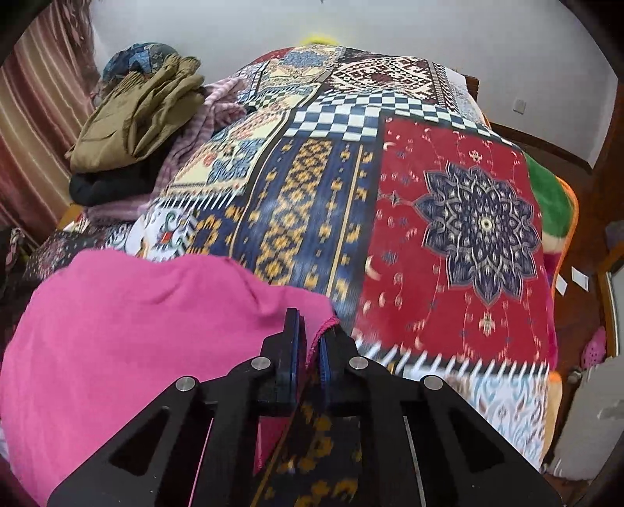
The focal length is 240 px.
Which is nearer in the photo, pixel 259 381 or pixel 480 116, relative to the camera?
pixel 259 381

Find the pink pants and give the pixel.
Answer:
(136,332)

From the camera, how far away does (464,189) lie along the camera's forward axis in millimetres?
157

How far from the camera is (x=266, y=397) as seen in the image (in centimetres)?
6.9

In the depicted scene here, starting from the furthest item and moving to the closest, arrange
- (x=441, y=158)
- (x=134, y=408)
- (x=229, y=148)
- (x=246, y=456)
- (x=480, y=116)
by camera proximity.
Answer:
1. (x=480, y=116)
2. (x=229, y=148)
3. (x=441, y=158)
4. (x=134, y=408)
5. (x=246, y=456)

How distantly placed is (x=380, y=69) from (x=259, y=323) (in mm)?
435

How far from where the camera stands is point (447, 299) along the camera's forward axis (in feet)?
0.432

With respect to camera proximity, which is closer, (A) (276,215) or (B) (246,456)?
(B) (246,456)

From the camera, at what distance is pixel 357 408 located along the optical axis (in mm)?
66

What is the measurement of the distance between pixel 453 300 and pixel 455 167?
4.50 inches

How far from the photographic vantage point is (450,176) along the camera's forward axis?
163 mm

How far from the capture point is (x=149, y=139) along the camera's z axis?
0.203 metres

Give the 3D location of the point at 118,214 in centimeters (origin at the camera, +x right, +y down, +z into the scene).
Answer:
(-27.0, -6.4, 26.9)

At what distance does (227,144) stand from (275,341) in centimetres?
19.9

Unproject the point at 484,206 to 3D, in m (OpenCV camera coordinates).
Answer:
(0.142, -0.041, 0.150)

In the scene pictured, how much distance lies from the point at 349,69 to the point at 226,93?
0.211 metres

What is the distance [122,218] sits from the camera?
10.72 inches

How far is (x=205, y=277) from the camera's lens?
15.4 centimetres
